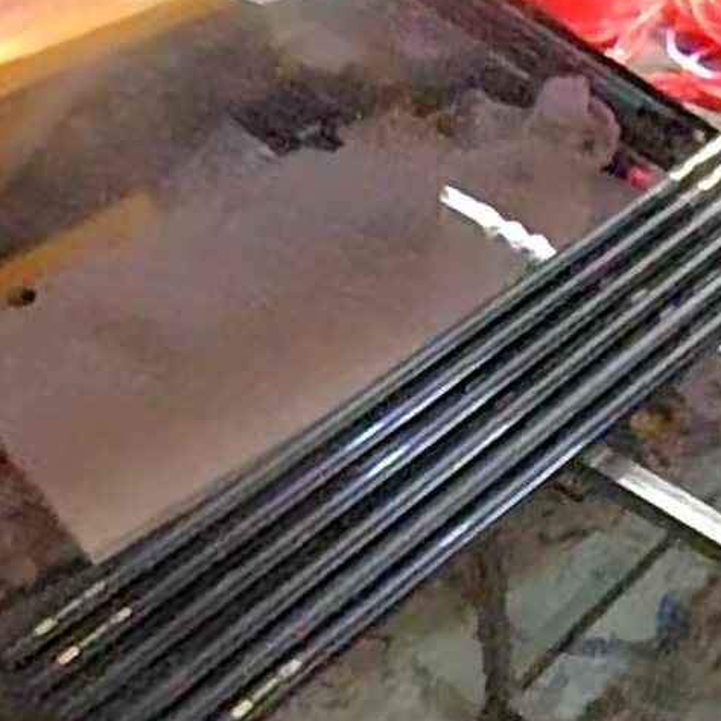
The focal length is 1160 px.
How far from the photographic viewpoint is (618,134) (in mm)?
1416

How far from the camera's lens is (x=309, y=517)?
773mm

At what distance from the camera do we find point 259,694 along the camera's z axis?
2.218 feet

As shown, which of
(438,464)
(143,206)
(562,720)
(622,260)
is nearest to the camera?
(438,464)

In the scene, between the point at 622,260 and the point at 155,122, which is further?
the point at 155,122

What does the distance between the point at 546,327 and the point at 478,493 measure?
0.161 m

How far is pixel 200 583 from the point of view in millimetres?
746

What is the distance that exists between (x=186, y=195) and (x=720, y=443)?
0.695m

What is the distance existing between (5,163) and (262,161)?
278mm

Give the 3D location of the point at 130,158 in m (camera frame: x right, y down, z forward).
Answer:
(-0.256, -0.223, 1.387)

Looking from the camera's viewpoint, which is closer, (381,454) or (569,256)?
(381,454)

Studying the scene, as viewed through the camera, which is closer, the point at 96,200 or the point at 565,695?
the point at 565,695

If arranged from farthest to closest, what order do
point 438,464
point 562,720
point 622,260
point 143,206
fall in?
point 143,206
point 562,720
point 622,260
point 438,464

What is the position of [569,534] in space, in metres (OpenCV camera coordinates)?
(0.244, 0.202, 1.323)

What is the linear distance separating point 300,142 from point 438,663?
636 millimetres

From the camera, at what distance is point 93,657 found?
2.351 feet

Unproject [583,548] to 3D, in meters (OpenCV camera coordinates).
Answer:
(0.259, 0.218, 1.317)

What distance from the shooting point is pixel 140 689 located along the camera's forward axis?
701 millimetres

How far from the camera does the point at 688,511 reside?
77.8 cm

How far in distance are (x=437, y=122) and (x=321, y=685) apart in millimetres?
693

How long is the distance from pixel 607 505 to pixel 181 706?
2.508 feet

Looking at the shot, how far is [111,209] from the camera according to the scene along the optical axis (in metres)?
1.367

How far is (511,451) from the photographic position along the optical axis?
797mm
